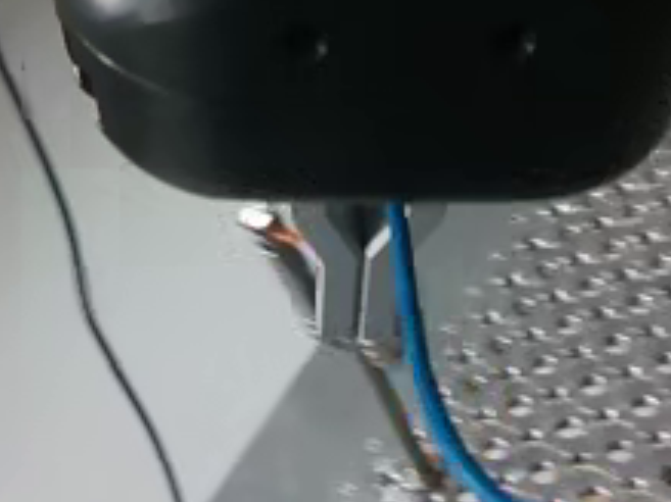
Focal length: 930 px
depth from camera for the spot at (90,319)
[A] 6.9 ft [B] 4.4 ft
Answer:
B
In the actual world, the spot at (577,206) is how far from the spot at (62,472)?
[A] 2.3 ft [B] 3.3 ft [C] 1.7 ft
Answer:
B
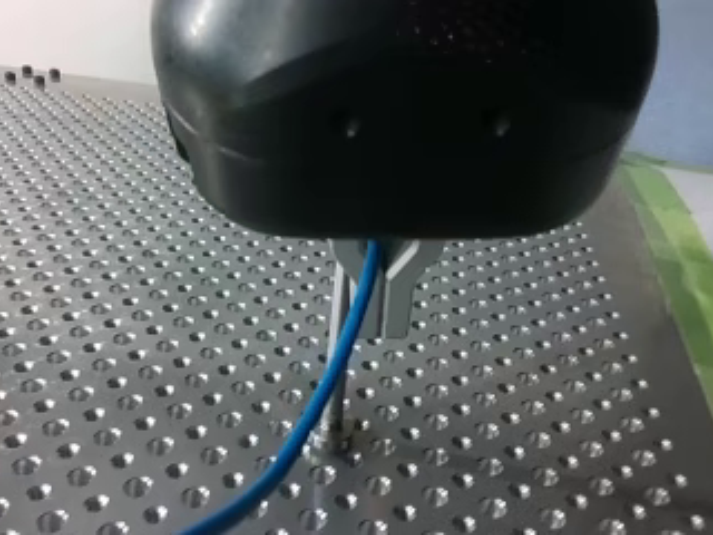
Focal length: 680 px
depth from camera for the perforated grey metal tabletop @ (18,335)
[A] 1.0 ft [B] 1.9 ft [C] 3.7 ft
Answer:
A
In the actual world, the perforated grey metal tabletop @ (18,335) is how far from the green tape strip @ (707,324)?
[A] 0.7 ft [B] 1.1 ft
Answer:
B
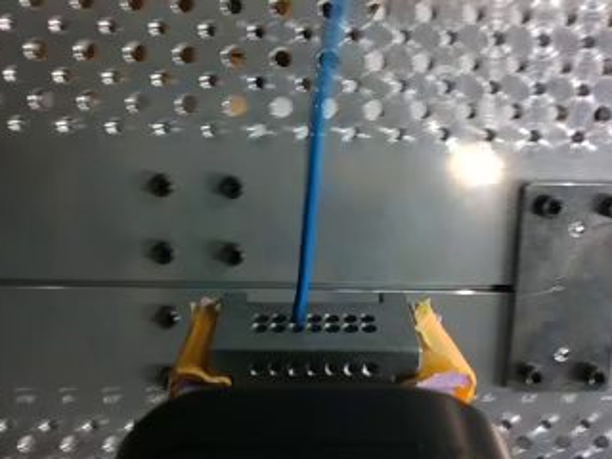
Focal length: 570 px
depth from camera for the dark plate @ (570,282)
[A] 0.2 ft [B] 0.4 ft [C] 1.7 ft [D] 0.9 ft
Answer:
D
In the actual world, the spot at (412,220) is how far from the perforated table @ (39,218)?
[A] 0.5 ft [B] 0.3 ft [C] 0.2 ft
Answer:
A
